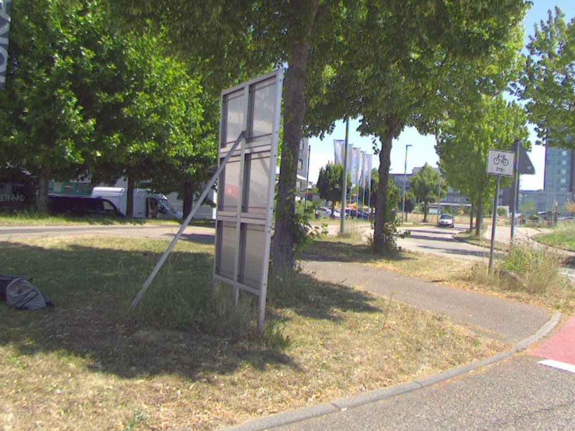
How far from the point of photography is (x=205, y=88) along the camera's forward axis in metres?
10.9

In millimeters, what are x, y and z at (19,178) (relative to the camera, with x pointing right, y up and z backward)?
(-9466, 1265, -19736)

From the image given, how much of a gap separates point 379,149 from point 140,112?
7.62 m

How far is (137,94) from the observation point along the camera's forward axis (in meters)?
17.8

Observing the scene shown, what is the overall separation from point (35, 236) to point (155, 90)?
31.4 ft

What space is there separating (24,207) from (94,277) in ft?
41.9

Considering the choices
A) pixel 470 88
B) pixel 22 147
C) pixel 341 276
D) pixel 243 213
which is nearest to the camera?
pixel 243 213

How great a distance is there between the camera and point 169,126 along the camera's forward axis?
19551mm

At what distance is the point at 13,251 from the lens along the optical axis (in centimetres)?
945

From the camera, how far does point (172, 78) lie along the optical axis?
60.0 ft

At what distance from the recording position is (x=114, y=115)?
56.9 ft

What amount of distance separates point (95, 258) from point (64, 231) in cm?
458

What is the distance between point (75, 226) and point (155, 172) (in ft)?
21.3

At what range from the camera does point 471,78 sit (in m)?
15.6

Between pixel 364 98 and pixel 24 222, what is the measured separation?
938 centimetres

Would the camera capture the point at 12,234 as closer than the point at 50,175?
Yes

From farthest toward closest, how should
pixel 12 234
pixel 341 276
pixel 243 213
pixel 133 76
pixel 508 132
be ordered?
pixel 508 132 → pixel 133 76 → pixel 12 234 → pixel 341 276 → pixel 243 213

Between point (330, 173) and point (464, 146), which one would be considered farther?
point (330, 173)

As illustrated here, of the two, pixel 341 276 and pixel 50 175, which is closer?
pixel 341 276

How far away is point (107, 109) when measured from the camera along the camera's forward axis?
19591 millimetres

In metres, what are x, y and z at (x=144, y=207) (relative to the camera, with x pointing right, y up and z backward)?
(-8.16, 0.46, -32.13)

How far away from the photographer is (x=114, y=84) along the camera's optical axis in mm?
17804

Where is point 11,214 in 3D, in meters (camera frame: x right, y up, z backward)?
(-8.23, 0.03, -16.71)
